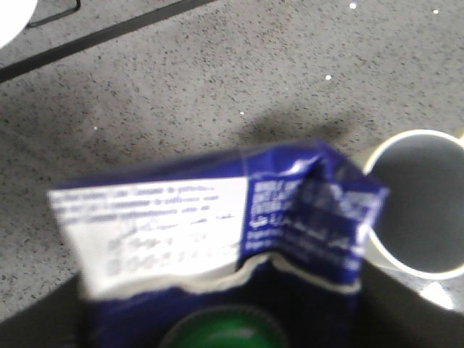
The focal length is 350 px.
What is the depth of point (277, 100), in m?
0.311
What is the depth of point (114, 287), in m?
0.066
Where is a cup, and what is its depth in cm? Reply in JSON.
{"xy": [416, 237], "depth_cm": 24.7}
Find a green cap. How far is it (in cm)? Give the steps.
Position in the image: (225, 326)
Opposite edges: (174, 326), (280, 326)
Span in pixels = 280 − 174 = 106 px
True span ≈ 2.3 cm
Depth = focal length × true span ÷ span in pixels = 350 × 2.3 ÷ 106 = 7.6 cm
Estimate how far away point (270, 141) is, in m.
0.303
